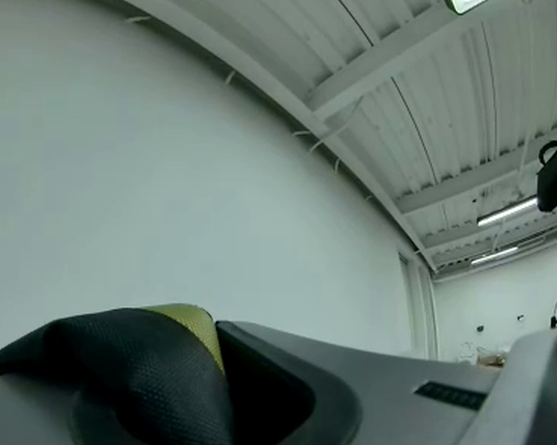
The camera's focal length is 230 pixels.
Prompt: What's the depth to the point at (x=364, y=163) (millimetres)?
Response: 1856 mm

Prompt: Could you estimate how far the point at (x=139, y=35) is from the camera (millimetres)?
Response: 652 mm

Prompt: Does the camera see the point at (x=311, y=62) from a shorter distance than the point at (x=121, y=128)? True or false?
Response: false

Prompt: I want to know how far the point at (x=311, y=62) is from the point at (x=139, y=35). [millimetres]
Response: 862 mm

